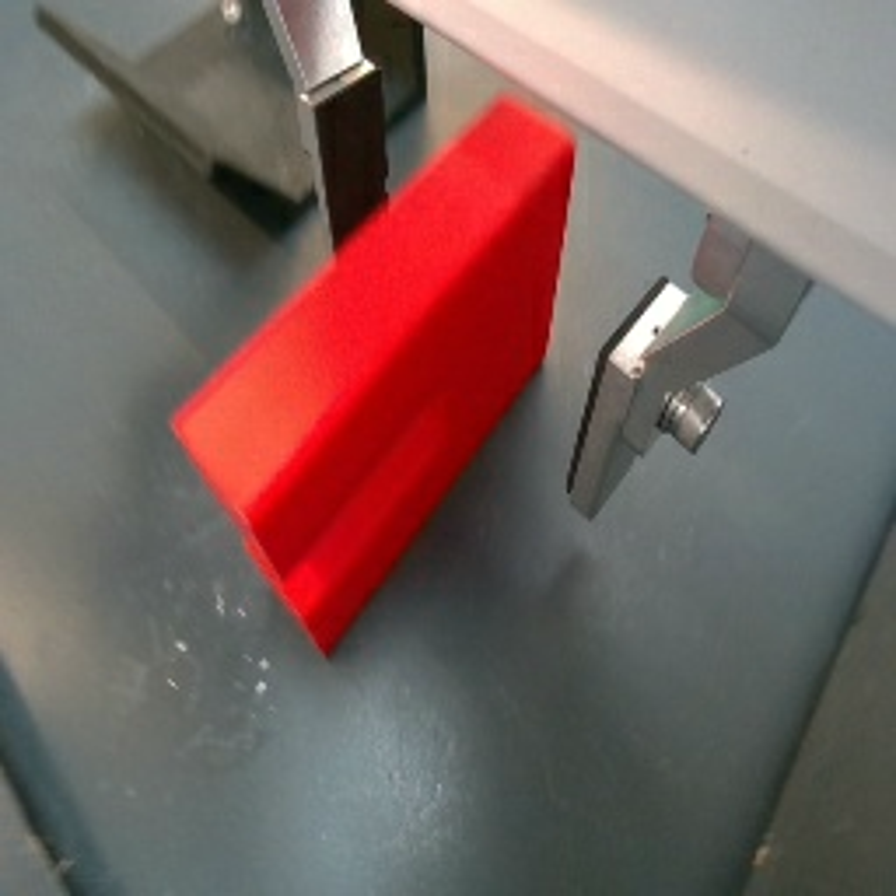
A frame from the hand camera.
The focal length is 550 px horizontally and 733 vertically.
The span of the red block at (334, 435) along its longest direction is 10 cm.
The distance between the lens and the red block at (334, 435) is 10 cm.
